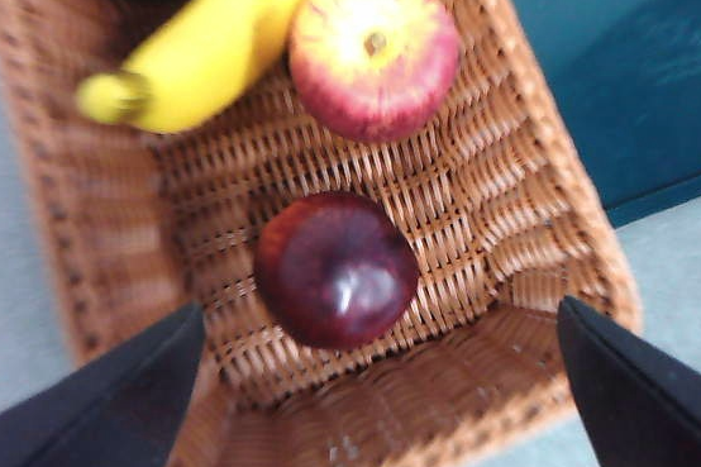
> If the image were wrongly displayed as its mirror image, which way would one look from the banana to find the red apple, left or right? Format: JSON
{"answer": "left"}
> If the picture were mirrored horizontally, on which side of the red apple would the banana show up, left or right? Format: JSON
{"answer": "right"}
